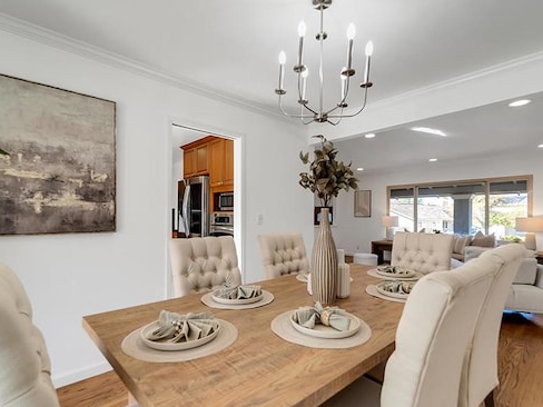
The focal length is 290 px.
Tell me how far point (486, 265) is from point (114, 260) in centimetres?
234

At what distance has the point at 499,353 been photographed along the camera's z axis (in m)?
2.55

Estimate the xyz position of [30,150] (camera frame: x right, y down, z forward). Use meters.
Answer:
(-1.57, -0.34, 1.90)

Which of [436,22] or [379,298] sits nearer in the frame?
[379,298]

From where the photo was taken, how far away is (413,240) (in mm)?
2459

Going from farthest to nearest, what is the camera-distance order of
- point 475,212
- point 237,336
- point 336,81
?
1. point 475,212
2. point 336,81
3. point 237,336

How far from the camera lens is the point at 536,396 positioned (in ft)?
6.30

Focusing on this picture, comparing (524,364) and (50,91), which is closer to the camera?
(50,91)

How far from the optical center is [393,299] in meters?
1.49

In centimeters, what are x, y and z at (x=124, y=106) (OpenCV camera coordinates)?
(-117, -77, 234)

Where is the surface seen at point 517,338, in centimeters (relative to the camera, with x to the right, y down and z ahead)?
(242, 133, 285)

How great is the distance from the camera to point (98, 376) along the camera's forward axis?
2.14 m

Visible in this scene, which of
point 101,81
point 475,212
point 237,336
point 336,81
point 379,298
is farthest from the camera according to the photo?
point 475,212

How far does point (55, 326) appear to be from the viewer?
1.97m

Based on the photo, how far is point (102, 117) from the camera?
2.20 meters

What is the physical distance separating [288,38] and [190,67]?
0.88m

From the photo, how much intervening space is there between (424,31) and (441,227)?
6.32 metres

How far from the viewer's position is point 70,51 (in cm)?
210

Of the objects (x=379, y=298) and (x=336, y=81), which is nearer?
(x=379, y=298)

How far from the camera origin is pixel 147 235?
245 centimetres

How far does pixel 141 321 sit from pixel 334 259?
3.00 ft

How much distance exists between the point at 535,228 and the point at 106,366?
23.0 feet

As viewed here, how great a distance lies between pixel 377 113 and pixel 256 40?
166 cm
